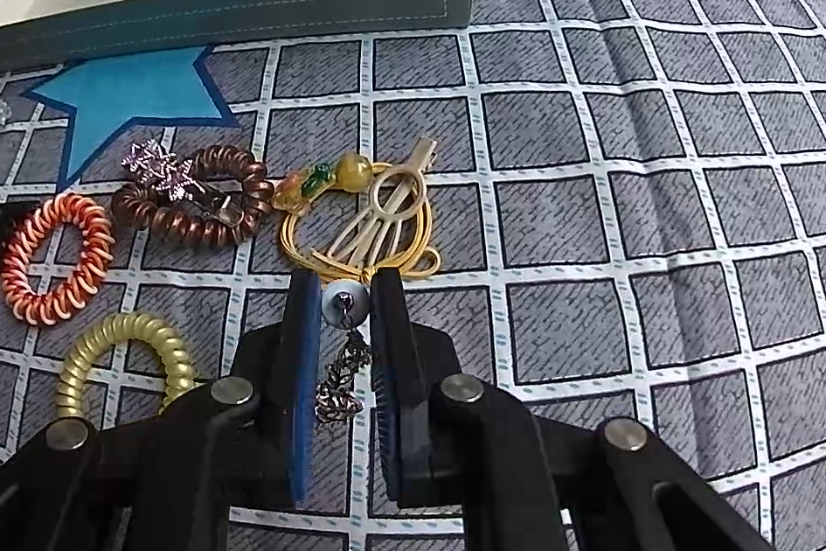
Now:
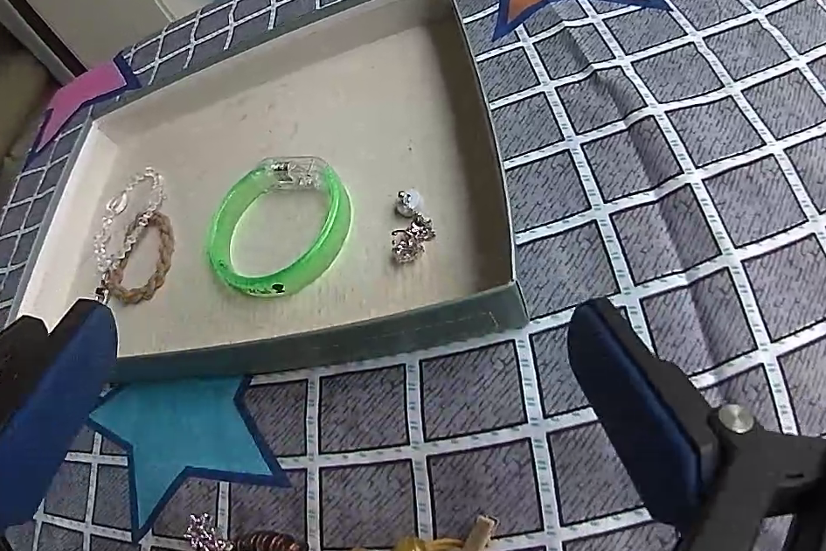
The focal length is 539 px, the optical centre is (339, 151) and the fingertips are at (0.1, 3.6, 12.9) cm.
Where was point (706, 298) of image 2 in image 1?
[616, 40]
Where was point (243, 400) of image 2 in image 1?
[203, 63]
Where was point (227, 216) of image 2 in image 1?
out of view
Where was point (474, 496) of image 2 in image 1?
[414, 137]
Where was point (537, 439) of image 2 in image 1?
[473, 98]
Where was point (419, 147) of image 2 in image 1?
out of view
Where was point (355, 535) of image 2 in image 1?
[297, 164]
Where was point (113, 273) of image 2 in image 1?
out of view
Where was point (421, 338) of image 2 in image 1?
[380, 6]
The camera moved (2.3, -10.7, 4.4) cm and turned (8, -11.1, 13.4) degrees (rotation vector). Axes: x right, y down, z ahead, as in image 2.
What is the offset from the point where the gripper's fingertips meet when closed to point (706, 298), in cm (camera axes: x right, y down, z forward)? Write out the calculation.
Match in image 1: (616, 40)
Lens distortion: too large to triangulate
Estimated depth ≈ 15.5 cm
Right of the camera ≈ 13.1 cm
Down from the camera ≈ 5.3 cm
From the fingertips = (right, down, depth) - fingertips = (13.1, 5.3, 15.5) - (0.1, 3.6, 12.9) = (13.0, 1.7, 2.6) cm
Between the fingers? no
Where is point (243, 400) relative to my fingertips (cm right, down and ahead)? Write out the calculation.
Match in image 1: (203, 63)
Lens distortion: too large to triangulate
Estimated depth ≈ 21.8 cm
Right of the camera ≈ -4.3 cm
Down from the camera ≈ 11.0 cm
From the fingertips = (right, down, depth) - fingertips = (-4.3, 11.0, 21.8) - (0.1, 3.6, 12.9) = (-4.4, 7.4, 8.9) cm
Between the fingers? no
